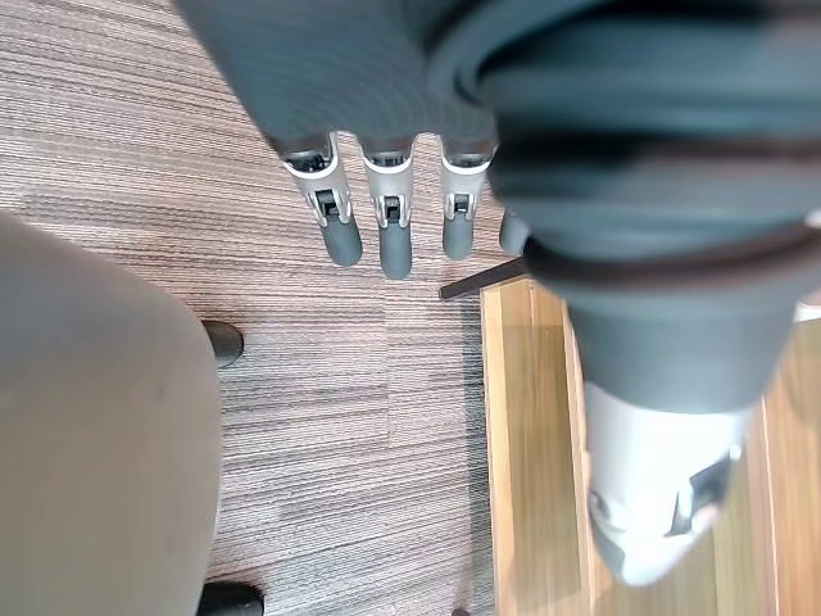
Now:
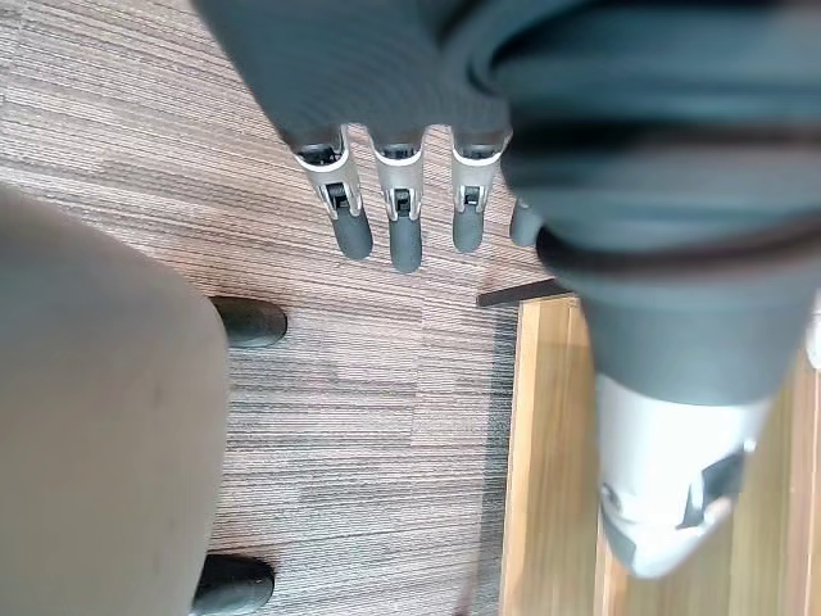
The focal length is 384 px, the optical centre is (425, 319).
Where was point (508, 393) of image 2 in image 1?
[481, 382]
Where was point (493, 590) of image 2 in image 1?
[490, 579]
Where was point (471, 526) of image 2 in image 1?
[460, 519]
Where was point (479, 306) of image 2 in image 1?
[442, 298]
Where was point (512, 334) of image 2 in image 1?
[478, 323]
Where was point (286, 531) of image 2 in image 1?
[270, 552]
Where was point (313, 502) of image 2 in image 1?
[294, 518]
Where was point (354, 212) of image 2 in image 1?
moved
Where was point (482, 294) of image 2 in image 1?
[444, 286]
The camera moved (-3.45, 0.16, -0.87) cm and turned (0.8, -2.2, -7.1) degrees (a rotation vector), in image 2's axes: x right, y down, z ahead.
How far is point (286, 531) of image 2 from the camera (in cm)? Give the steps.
Match in image 1: (270, 552)
Lens distortion: small
Corrected for the turn = (270, 552) rotated by (-0.8, 2.2, 7.1) degrees = (258, 536)
Parallax in x = 258 − 286 = -28 px
Pixels from centre = 258 − 425 = -167 px
Depth = (focal length × move right − pixels from centre × move ahead) / parallax = (384 × (-3.45) − (-167) × (-0.87)) / (-28) = (-1324.8 − 145.29) / (-28) = -1470.09 / (-28) = 52.5 cm
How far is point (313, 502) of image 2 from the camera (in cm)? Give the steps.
Match in image 1: (294, 518)
Lens distortion: small
Corrected for the turn = (294, 518) rotated by (-0.8, 2.2, 7.1) degrees = (286, 505)
Parallax in x = 286 − 313 = -27 px
Pixels from centre = 286 − 425 = -139 px
Depth = (focal length × move right − pixels from centre × move ahead) / parallax = (384 × (-3.45) − (-139) × (-0.87)) / (-27) = (-1324.8 − 120.93) / (-27) = -1445.73 / (-27) = 53.5 cm
